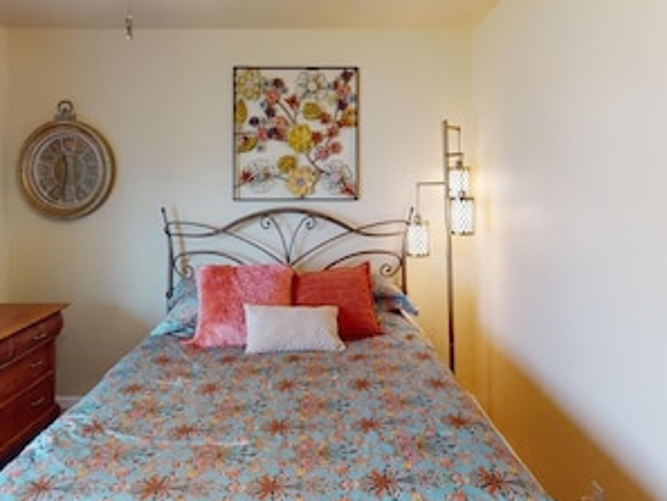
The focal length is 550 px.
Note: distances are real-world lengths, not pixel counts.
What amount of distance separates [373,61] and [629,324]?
2.43 m

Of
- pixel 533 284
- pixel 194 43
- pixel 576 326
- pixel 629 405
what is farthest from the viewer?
pixel 194 43

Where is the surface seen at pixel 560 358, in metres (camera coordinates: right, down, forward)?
(0.99, 0.47, 2.41)

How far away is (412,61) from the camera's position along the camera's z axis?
3.64m

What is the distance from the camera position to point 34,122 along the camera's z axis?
3653mm

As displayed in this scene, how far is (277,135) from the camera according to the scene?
3631 mm

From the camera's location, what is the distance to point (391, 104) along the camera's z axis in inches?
144

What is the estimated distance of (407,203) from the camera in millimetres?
3685

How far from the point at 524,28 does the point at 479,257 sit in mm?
1437

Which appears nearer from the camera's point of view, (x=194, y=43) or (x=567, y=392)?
(x=567, y=392)

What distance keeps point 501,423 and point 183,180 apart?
8.26 feet

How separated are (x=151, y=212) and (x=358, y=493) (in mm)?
2714

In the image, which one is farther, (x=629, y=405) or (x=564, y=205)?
(x=564, y=205)

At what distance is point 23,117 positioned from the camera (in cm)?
365

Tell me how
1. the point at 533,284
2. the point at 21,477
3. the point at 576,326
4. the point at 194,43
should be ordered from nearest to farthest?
the point at 21,477, the point at 576,326, the point at 533,284, the point at 194,43

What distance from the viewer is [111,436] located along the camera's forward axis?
1738 millimetres

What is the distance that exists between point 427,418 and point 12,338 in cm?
219

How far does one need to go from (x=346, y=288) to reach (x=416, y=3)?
5.48 feet

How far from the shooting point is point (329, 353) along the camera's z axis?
2.65 meters

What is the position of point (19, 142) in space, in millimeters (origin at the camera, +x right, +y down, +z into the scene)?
(-2104, -724, 3661)

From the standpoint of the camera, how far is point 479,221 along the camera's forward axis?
359 cm

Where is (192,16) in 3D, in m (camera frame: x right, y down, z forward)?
(-0.86, -1.42, 3.32)
